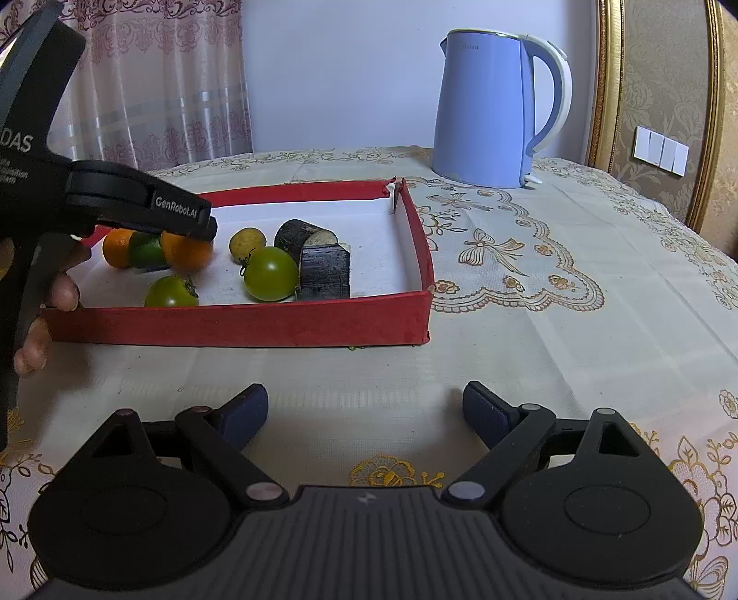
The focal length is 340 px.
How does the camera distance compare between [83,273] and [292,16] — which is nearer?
[83,273]

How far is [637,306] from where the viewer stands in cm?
21.5

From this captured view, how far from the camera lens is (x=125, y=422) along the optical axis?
0.237 ft

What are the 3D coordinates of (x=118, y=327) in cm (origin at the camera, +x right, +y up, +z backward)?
(-14.8, -1.2, -16.8)

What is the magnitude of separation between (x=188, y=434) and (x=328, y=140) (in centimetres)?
123.5

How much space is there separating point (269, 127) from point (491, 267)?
1234 mm

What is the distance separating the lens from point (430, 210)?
13.66 inches

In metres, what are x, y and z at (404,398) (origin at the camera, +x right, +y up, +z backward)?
(0.018, -0.043, -0.158)

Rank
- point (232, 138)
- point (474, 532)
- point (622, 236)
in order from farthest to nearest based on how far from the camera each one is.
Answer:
1. point (232, 138)
2. point (622, 236)
3. point (474, 532)

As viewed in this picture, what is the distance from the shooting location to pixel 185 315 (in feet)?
0.532

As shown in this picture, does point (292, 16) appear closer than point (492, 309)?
No

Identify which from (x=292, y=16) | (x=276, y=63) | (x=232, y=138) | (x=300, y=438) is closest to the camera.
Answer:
(x=300, y=438)

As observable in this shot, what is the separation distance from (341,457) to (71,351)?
0.203 metres

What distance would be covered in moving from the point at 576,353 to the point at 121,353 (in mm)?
280

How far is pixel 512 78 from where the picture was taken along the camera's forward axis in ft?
1.144

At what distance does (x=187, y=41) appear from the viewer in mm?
824

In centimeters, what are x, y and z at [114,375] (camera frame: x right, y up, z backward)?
(-14.9, -4.0, -16.2)

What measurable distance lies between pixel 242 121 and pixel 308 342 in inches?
52.84

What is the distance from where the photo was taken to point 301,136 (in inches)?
45.64

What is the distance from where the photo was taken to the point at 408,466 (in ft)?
0.423

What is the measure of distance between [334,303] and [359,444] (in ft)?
0.212

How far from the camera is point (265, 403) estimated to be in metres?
0.140

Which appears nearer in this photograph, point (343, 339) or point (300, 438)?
point (300, 438)
